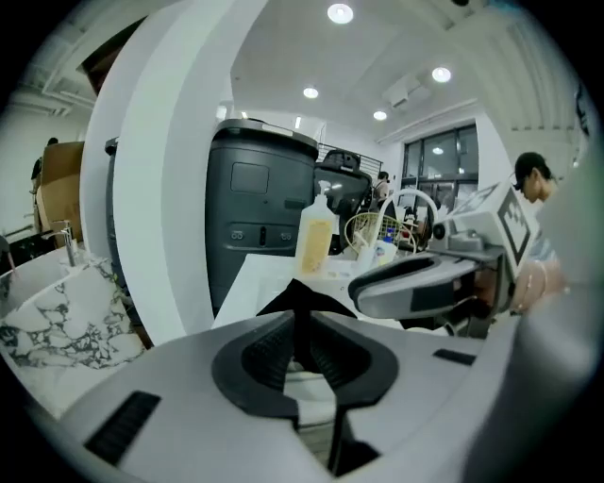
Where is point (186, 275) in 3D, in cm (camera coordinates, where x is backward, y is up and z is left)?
(-38.8, -11.6, 38.0)

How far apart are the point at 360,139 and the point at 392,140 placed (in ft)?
5.200

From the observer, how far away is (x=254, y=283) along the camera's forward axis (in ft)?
1.233

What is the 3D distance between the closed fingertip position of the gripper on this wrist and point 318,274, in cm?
37.0

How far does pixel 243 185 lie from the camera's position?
1.841ft

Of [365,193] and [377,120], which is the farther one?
[377,120]

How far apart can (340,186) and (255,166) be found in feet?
2.407

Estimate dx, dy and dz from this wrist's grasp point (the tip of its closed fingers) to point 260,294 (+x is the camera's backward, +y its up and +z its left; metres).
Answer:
(-0.241, -0.088, 0.117)

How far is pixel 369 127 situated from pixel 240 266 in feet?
24.989

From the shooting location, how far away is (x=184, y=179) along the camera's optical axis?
33.0cm

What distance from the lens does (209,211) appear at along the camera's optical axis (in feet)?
1.801

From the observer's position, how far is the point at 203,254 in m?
0.510

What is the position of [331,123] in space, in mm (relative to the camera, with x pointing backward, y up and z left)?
(-4912, 4943, -1251)

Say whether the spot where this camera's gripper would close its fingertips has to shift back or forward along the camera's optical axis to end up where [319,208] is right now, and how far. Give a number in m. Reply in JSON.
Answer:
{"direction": "forward", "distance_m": 0.300}

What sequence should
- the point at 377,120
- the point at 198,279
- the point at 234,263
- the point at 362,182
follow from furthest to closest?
the point at 377,120
the point at 362,182
the point at 234,263
the point at 198,279

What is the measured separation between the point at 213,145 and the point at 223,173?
147 mm

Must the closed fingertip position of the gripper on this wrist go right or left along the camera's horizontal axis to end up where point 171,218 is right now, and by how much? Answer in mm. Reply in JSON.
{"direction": "left", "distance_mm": 357}

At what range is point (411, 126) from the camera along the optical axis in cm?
372.3

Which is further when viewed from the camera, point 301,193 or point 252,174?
point 301,193

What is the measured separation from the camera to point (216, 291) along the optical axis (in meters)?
0.627

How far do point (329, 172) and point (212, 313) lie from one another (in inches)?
46.48

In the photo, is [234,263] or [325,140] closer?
[234,263]

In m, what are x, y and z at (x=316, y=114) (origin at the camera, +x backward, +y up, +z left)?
(-4.692, 5.174, -0.604)

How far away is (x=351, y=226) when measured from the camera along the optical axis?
116.1 centimetres

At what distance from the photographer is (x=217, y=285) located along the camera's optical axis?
621 mm

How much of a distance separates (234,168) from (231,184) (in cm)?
7.0

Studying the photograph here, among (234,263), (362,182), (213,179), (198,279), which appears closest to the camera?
(198,279)
